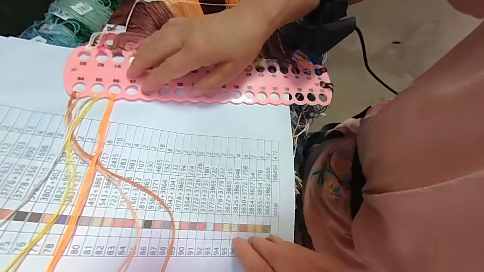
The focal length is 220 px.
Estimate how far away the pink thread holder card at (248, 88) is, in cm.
25.2
